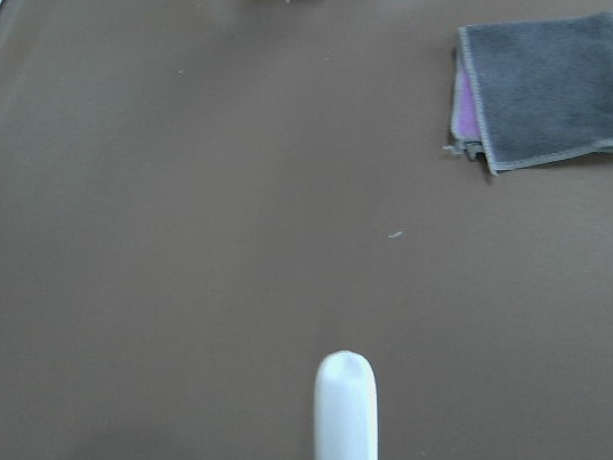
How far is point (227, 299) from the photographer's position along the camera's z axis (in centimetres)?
39.2

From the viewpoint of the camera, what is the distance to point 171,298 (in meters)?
0.40

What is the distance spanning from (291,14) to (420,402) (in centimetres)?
36.5

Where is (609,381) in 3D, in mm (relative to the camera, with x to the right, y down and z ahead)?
(180, 90, 315)

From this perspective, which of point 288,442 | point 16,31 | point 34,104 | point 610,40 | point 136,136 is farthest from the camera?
point 16,31

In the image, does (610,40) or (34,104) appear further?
(34,104)

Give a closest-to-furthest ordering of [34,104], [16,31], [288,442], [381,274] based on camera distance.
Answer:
[288,442]
[381,274]
[34,104]
[16,31]

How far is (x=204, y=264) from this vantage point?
40.9 cm

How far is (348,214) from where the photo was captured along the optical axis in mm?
400

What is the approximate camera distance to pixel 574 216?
1.185 ft

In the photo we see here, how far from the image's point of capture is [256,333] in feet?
1.23

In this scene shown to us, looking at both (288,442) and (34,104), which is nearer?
(288,442)

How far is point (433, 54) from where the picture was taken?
0.44 metres

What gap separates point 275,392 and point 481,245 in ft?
0.57

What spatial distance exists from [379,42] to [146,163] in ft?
0.76

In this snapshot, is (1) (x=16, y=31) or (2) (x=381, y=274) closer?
(2) (x=381, y=274)

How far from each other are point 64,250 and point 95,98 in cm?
16.1

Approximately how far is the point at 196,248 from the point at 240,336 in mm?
83

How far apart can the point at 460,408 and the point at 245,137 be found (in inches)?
10.63

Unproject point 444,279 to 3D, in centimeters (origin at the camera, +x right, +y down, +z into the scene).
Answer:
(9.4, 3.4, 36.2)

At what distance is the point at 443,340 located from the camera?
13.60 inches

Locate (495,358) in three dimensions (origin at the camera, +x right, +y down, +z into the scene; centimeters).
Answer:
(11.9, 8.1, 33.4)

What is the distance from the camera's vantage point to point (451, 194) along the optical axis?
1.271ft
